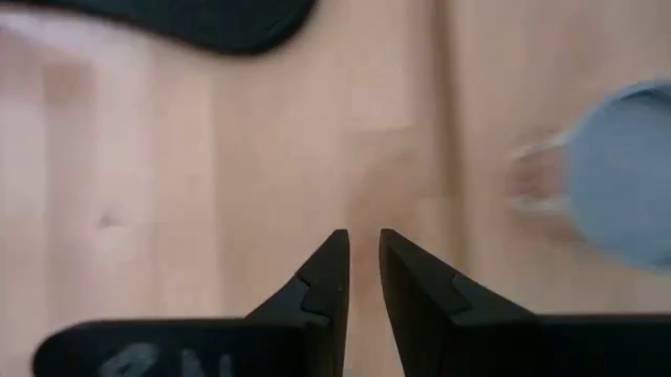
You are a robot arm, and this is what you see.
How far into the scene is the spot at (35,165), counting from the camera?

roughly 264 mm

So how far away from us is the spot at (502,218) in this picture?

roughly 171 mm

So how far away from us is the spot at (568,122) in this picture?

roughly 167 mm

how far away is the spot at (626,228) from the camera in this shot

roughly 118 mm

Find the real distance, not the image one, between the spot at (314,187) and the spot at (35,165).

roughly 223 mm

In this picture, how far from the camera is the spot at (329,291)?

roughly 65 mm

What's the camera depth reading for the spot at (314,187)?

roughly 231 mm

